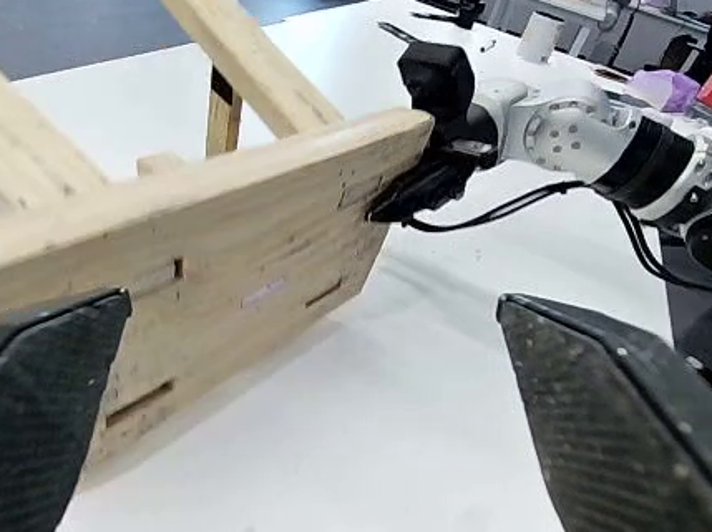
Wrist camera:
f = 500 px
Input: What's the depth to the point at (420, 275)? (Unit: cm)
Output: 44.5 cm.
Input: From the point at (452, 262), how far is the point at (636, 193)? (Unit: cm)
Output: 15.6 cm.
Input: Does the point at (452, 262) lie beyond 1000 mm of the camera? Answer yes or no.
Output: No.
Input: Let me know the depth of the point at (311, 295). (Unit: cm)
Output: 32.0 cm.
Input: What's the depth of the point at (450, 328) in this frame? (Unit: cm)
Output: 40.1 cm.
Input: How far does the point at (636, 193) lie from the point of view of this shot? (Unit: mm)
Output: 382 mm.
